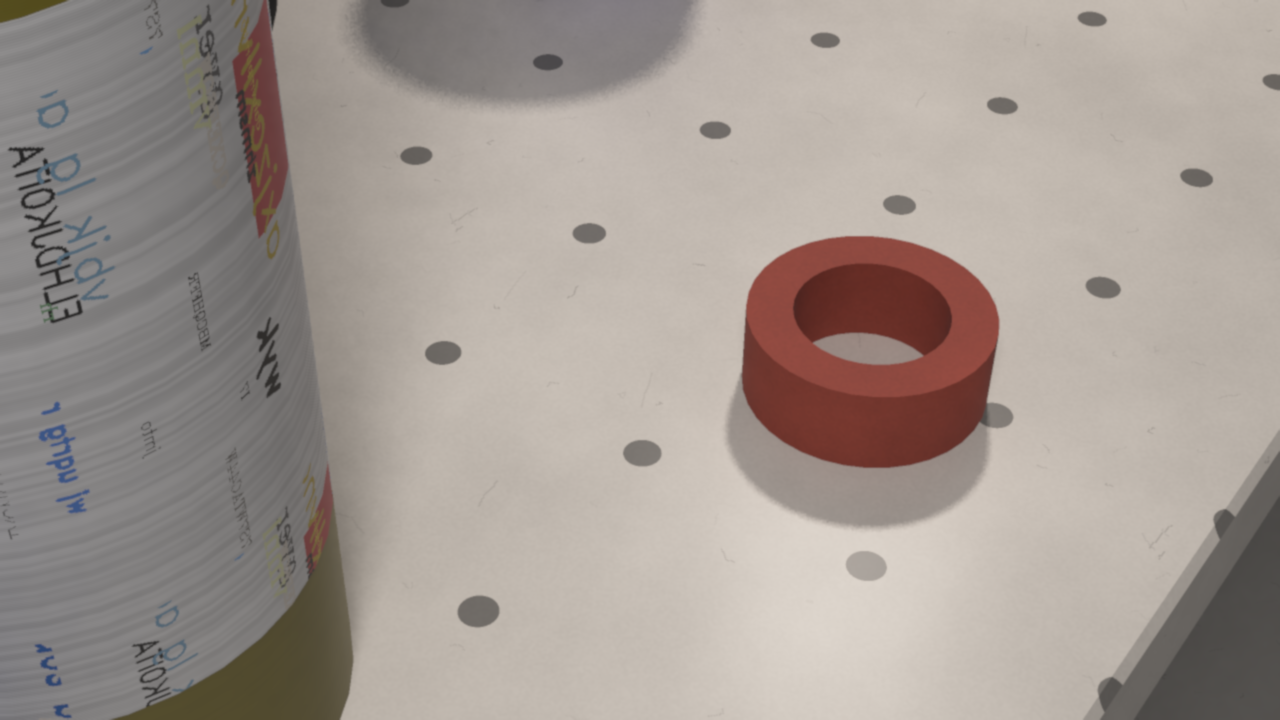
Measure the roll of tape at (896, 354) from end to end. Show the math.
Actual size ≈ 4.9 cm
Endpoints: (744, 339), (993, 364)
Apparent size = √((993 - 744)² + (364 - 339)²) = 250 px
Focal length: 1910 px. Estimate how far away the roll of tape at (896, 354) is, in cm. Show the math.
Distance = focal length · actual size / apparent size = 1910 · 4.9 / 250 = 37.4 cm
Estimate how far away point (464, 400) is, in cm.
39.2
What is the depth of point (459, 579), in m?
0.35
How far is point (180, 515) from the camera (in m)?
0.26
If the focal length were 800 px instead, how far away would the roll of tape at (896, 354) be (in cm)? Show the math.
Distance = focal length · actual size / apparent size = 800 · 4.9 / 250 = 15.7 cm
